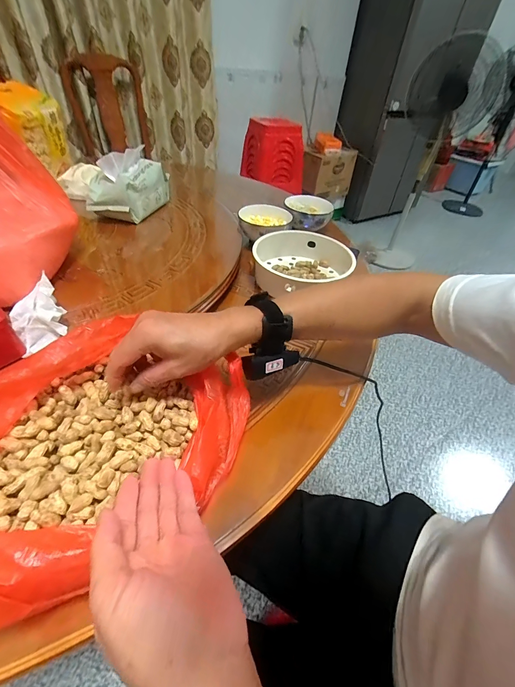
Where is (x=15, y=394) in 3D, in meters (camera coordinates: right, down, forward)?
(-0.252, 0.053, 0.314)

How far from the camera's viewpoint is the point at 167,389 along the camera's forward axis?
1.253ft

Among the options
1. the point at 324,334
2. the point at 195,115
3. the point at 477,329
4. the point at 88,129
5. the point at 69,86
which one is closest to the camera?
the point at 477,329

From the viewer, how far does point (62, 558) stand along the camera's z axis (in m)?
0.238

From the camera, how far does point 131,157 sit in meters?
0.683

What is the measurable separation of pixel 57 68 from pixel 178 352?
6.836ft

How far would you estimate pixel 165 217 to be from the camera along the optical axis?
0.773 metres

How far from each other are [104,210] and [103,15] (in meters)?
1.605

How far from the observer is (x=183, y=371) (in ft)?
1.049

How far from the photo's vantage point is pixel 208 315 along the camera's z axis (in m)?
0.337

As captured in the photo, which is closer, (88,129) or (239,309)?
(239,309)

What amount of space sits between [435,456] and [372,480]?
32.2cm

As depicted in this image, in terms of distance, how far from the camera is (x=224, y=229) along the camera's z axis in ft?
2.475

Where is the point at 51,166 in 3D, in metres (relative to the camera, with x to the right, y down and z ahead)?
(-0.505, -0.434, 0.742)

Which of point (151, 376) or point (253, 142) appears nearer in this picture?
point (151, 376)

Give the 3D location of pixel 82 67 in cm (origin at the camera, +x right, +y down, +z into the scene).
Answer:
(-90.9, -143.2, 156.8)

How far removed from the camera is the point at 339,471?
3.772ft

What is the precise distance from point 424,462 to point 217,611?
127.5 centimetres

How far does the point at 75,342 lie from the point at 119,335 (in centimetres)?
5.2

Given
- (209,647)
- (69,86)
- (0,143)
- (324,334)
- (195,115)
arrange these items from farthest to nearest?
(195,115), (69,86), (0,143), (324,334), (209,647)

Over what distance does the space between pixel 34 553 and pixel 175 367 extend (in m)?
0.182

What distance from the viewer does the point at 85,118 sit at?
172.4 centimetres

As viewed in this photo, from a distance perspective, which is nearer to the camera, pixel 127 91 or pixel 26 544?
pixel 26 544
